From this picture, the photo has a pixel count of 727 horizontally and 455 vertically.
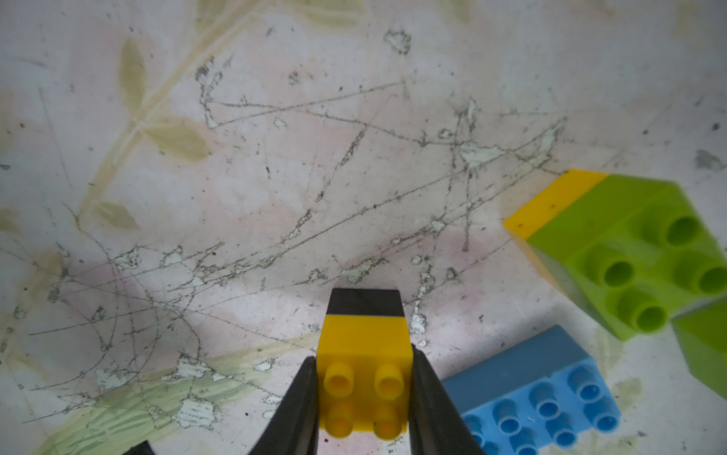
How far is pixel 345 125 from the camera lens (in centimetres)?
9.6

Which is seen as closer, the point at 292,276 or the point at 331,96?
the point at 331,96

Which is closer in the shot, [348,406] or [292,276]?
[348,406]

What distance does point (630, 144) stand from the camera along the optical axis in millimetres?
91

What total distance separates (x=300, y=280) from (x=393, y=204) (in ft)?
0.171

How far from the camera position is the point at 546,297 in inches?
4.26

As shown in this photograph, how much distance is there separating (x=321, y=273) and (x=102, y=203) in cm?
10.0

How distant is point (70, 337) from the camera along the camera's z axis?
0.133 meters

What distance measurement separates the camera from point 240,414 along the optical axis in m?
0.139

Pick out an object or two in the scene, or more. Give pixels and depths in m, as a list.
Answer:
- black brick (364,302): 0.105 m
- yellow brick (363,334): 0.088 m
- blue brick (543,389): 0.098 m

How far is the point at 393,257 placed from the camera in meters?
0.108

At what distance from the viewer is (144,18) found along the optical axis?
0.298ft

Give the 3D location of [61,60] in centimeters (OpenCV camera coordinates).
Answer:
(-11.4, -5.8, 9.7)

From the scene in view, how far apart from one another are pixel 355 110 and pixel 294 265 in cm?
6.5

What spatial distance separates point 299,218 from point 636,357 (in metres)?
0.159

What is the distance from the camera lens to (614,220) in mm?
64

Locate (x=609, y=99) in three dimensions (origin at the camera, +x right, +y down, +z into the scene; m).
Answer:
(0.086, -0.040, 0.087)

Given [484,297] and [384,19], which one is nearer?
[384,19]
